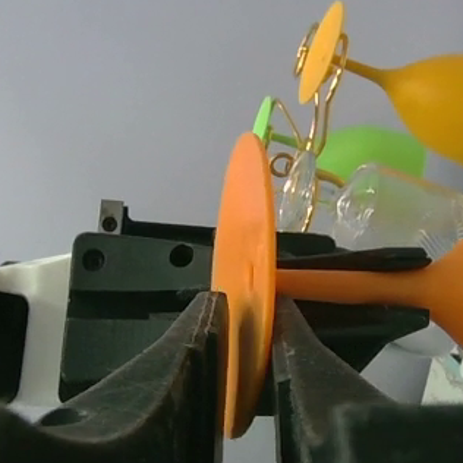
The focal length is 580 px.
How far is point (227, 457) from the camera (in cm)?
78.1
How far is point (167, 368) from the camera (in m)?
0.091
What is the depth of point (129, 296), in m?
0.197
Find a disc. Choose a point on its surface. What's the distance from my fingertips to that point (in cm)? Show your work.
Where the fingertips would meet: at (247, 306), depth ≈ 14.9 cm
Disc: at (243, 242), depth ≈ 15.0 cm
Forward = object depth - fingertip depth = 15.0 - 14.9 = 0.1 cm
Right of the fingertips ≈ -0.1 cm
Down from the fingertips ≈ -1.7 cm
Straight-line distance = √(forward² + right² + down²) = √(0.1² + (-0.1)² + (-1.7)²) = 1.7 cm
